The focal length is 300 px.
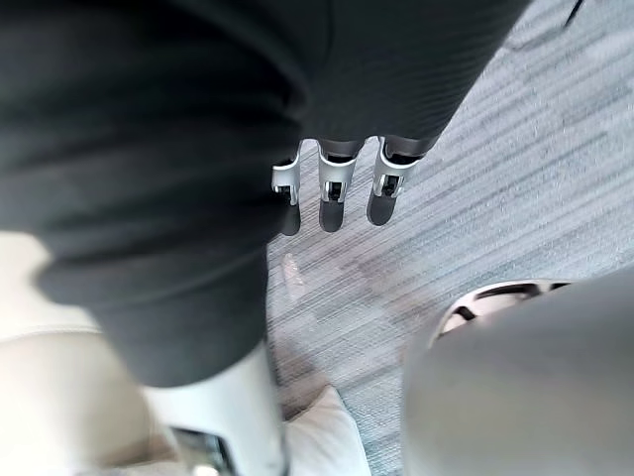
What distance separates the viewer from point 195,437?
0.064m

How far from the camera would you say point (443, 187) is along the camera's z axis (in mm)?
564

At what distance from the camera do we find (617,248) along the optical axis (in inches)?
17.64

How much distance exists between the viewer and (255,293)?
2.43 inches

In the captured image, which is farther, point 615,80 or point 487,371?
point 615,80

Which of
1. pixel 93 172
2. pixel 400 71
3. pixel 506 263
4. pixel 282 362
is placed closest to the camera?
pixel 93 172

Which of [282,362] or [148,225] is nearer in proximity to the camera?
[148,225]

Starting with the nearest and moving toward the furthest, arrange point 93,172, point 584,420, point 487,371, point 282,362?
point 93,172 → point 584,420 → point 487,371 → point 282,362

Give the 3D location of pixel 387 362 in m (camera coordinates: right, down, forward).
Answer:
(0.136, 0.196, 0.519)

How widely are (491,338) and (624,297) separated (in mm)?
52

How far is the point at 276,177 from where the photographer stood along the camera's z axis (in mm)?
129

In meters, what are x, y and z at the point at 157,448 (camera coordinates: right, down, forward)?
(-0.205, 0.268, 0.401)

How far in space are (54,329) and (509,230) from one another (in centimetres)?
68.6

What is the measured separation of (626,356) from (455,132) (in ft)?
1.925

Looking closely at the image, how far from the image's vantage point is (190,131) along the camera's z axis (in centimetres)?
4.4

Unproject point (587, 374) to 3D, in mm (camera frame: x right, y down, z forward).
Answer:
(94, 42, 99)

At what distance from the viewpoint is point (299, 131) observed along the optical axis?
6.2cm

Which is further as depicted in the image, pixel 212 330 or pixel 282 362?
pixel 282 362

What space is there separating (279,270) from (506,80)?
58.2 cm

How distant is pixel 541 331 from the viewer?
12.3 cm

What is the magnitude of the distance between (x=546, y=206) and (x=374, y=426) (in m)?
0.465

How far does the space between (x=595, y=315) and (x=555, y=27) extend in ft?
2.450

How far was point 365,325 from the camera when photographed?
1.798 feet
